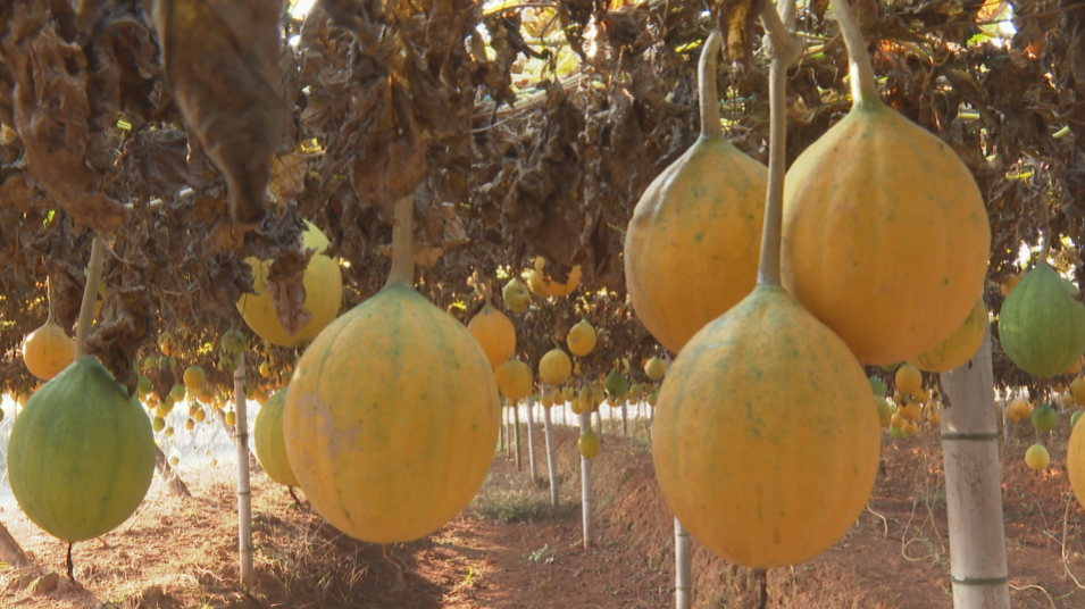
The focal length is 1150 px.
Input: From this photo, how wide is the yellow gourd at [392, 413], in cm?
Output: 10.6
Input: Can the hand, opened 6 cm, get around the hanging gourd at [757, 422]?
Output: no
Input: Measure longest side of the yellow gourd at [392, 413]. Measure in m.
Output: 0.171
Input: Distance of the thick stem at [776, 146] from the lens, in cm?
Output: 49.9
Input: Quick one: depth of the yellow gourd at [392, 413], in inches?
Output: 22.2
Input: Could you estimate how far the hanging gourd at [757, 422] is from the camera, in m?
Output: 0.477
